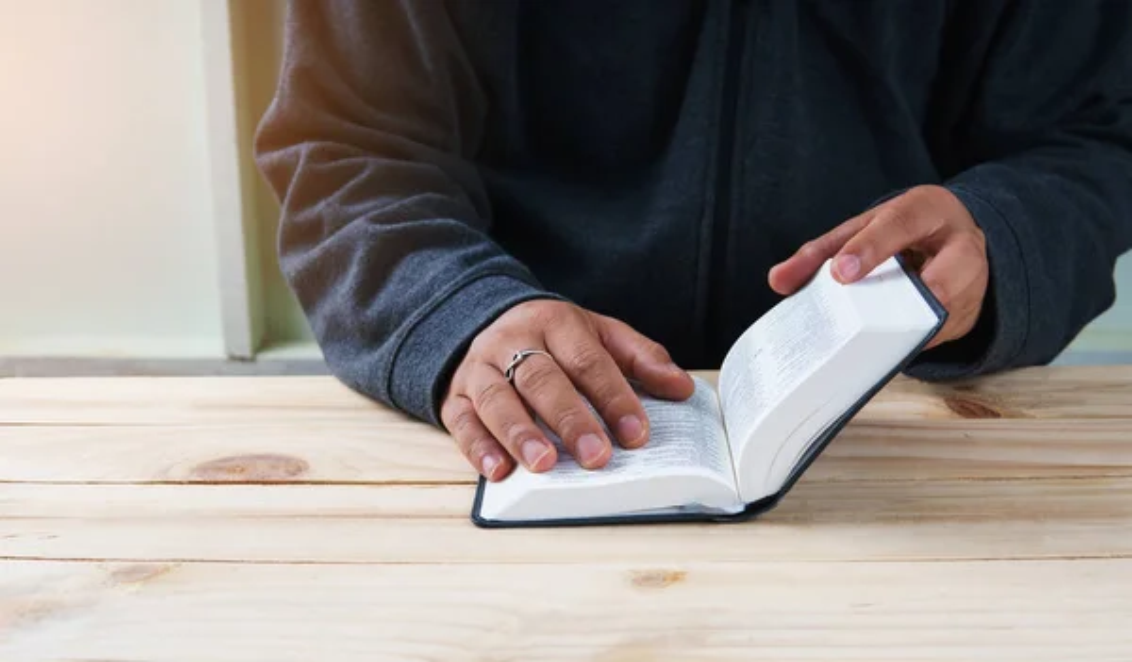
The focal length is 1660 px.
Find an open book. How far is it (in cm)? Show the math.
Pixel: (740, 413)
Endpoints: (487, 527), (936, 300)
Size in the image = √((936 − 487)² + (527 − 300)²) = 503 px
Real size ≈ 20.0 cm
Distance = focal length × real size / size in the image = 1660 × 20.0 / 503 = 66.0 cm
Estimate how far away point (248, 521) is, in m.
0.664
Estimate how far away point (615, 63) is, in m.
0.916
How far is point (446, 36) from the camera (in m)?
0.869
